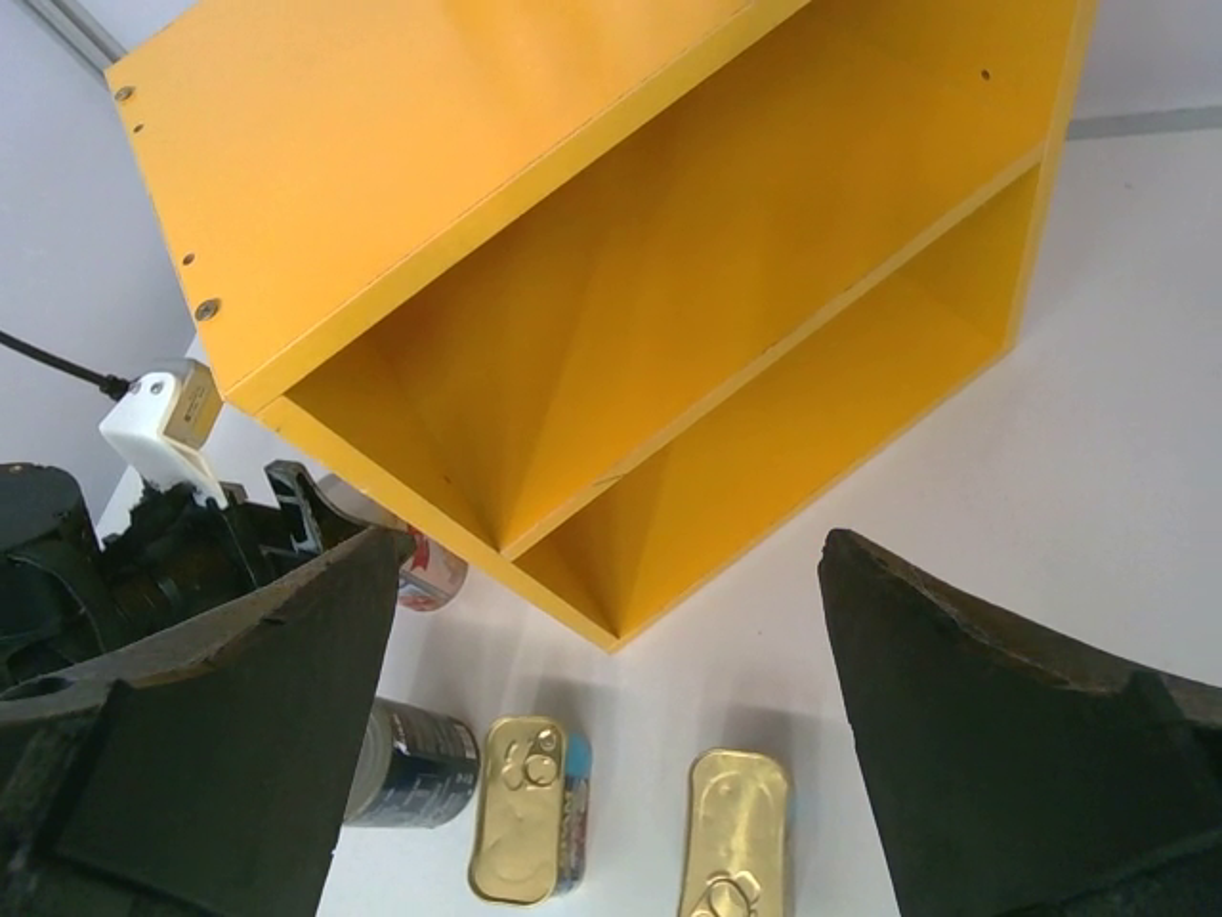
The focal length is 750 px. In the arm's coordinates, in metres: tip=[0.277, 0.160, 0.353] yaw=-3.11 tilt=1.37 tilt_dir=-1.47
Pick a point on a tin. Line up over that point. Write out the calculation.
Tin: at (527, 860)
Where the gripper would land: (796, 735)
Offset right in the image ≈ -0.151 m
Offset up in the image ≈ -0.065 m
Image right, in the arm's axes = (cos(yaw), sin(yaw)) = (cos(-3.11), sin(-3.11)) = (-1.000, -0.032)
Image up, in the arm's axes = (-sin(yaw), cos(yaw)) = (0.032, -1.000)
Move = offset right * image right + offset up * image up = -0.151 * (-1.000, -0.032) + (-0.065) * (0.032, -1.000) = (0.149, 0.070) m
Target = tip + move = (0.277, 0.160) + (0.149, 0.070) = (0.426, 0.230) m
Distance to move = sqrt(0.149^2 + 0.070^2) = 0.165 m
Already lined up (within 0.02 m)? 0.165 >= 0.02, so no
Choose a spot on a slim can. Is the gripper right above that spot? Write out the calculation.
Slim can: at (417, 765)
Where the gripper would land: (796, 735)
Offset right in the image ≈ -0.212 m
Offset up in the image ≈ -0.015 m
Image right, in the arm's axes = (cos(yaw), sin(yaw)) = (cos(-3.11), sin(-3.11)) = (-1.000, -0.032)
Image up, in the arm's axes = (-sin(yaw), cos(yaw)) = (0.032, -1.000)
Move = offset right * image right + offset up * image up = -0.212 * (-1.000, -0.032) + (-0.015) * (0.032, -1.000) = (0.212, 0.022) m
Target = tip + move = (0.277, 0.160) + (0.212, 0.022) = (0.489, 0.182) m
Distance to move = sqrt(0.212^2 + 0.022^2) = 0.213 m
Lined up (within 0.02 m)? 0.213 >= 0.02, so no
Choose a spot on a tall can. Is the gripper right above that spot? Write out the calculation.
Tall can: at (430, 574)
Where the gripper would land: (796, 735)
Offset right in the image ≈ -0.241 m
Offset up in the image ≈ 0.117 m
Image right, in the arm's axes = (cos(yaw), sin(yaw)) = (cos(-3.11), sin(-3.11)) = (-1.000, -0.032)
Image up, in the arm's axes = (-sin(yaw), cos(yaw)) = (0.032, -1.000)
Move = offset right * image right + offset up * image up = -0.241 * (-1.000, -0.032) + 0.117 * (0.032, -1.000) = (0.245, -0.109) m
Target = tip + move = (0.277, 0.160) + (0.245, -0.109) = (0.522, 0.051) m
Distance to move = sqrt(0.245^2 + (-0.109)^2) = 0.268 m
Lined up (within 0.02 m)? 0.268 >= 0.02, so no
